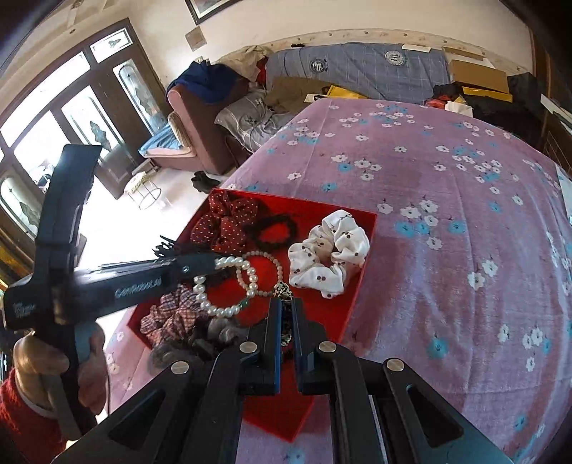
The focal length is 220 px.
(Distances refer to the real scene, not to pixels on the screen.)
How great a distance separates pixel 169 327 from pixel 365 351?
0.198m

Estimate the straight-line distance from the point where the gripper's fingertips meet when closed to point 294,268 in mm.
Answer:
86

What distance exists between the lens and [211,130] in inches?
58.74

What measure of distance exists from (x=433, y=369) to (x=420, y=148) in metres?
0.358

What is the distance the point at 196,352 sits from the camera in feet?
0.563

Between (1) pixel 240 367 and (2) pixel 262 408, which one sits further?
(2) pixel 262 408

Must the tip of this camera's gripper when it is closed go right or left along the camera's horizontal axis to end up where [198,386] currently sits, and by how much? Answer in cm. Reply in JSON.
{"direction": "left", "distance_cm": 3.1}

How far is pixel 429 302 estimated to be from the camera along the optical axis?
181mm

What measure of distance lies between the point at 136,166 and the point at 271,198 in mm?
3449

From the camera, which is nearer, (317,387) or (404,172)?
(317,387)

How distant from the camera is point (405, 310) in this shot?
18.5 centimetres

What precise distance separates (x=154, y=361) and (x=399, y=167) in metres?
0.400

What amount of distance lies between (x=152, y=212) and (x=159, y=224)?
0.984 ft

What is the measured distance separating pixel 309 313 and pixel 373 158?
273 mm

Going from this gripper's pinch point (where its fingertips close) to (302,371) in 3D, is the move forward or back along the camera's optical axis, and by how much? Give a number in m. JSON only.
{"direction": "back", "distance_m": 0.060}

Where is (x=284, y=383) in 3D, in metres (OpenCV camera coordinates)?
(0.002, 0.127, 0.175)

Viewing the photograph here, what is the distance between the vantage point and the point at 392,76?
943 mm

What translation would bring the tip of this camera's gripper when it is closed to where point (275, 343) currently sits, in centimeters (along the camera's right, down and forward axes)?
(-0.4, 0.2, -4.8)

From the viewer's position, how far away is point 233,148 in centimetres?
164.1

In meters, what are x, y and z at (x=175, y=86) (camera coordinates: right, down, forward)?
(-0.755, -1.128, 1.110)

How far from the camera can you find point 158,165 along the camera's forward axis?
8.079 ft

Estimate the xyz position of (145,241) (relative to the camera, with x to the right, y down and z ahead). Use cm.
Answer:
(-122.0, -4.6, 168.9)

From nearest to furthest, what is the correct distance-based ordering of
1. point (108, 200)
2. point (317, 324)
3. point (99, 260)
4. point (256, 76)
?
point (317, 324) < point (256, 76) < point (99, 260) < point (108, 200)

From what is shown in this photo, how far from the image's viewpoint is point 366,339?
0.595ft

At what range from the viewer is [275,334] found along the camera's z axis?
8.7 centimetres

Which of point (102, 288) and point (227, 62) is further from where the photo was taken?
point (227, 62)

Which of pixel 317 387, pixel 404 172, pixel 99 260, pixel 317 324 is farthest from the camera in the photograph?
pixel 99 260
